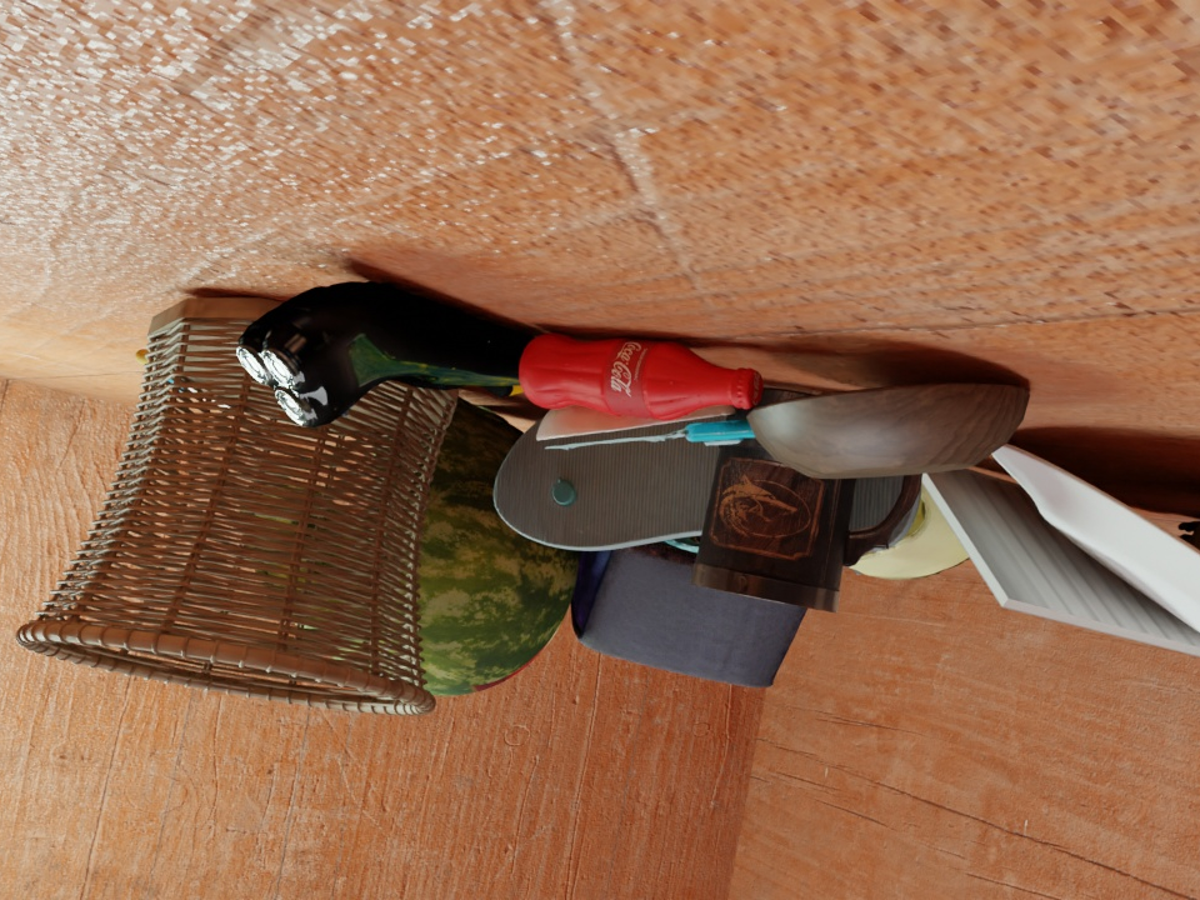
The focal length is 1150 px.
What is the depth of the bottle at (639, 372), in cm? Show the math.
Opposite edges: (518, 370), (762, 387)
Actual size across the view ≈ 11.2 cm
Apparent size = sqrt((762 - 518)^2 + (387 - 370)^2) = 245 px
Distance = focal length * actual size / apparent size = 1150 * 11.2 / 245 = 52.6 cm
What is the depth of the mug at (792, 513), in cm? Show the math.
Opposite edges: (711, 484), (904, 529)
Actual size across the view ≈ 10.7 cm
Apparent size = sqrt((904 - 711)^2 + (529 - 484)^2) = 198 px
Distance = focal length * actual size / apparent size = 1150 * 10.7 / 198 = 62.1 cm
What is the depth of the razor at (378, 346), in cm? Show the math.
Opposite edges: (257, 382), (532, 332)
Actual size across the view ≈ 12.9 cm
Apparent size = sqrt((532 - 257)^2 + (382 - 332)^2) = 280 px
Distance = focal length * actual size / apparent size = 1150 * 12.9 / 280 = 53.0 cm
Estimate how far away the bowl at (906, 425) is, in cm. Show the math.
Opposite edges: (754, 438), (1024, 416)
Actual size across the view ≈ 11.4 cm
Apparent size = sqrt((1024 - 754)^2 + (438 - 416)^2) = 271 px
Distance = focal length * actual size / apparent size = 1150 * 11.4 / 271 = 48.4 cm
